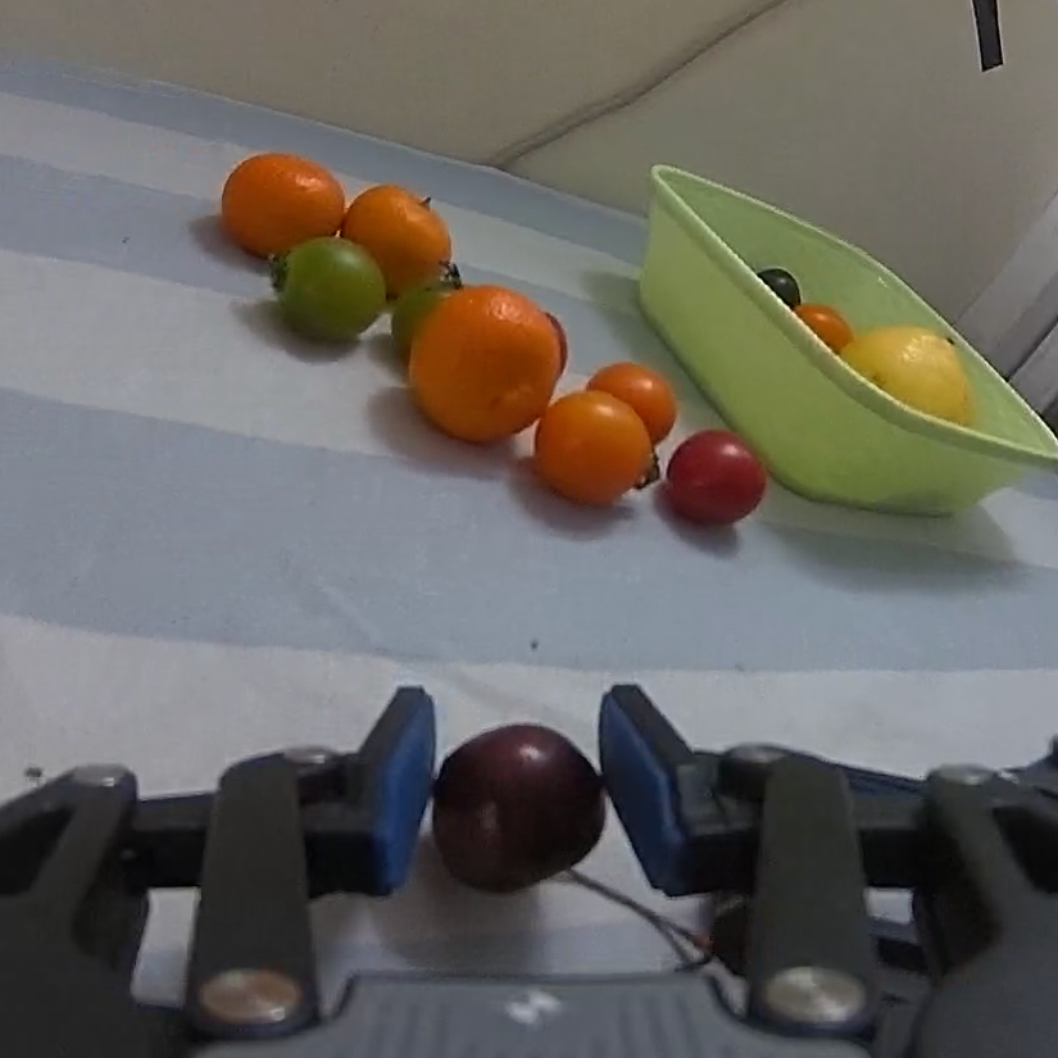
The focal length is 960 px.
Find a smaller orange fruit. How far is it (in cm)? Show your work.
Position in the image: (590, 449)
Endpoints: (541, 477), (640, 418)
Size in pixels = √((640 − 541)² + (477 − 418)²) = 115 px
Physical size ≈ 3.1 cm
Depth = focal length × physical size ÷ size in pixels = 960 × 3.1 ÷ 115 = 25.9 cm
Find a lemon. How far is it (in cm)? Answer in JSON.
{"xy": [911, 363], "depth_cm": 34.1}
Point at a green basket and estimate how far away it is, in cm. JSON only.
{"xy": [826, 426], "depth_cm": 30.5}
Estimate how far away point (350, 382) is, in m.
0.252
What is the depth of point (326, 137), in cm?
39.9
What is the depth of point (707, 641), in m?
0.243
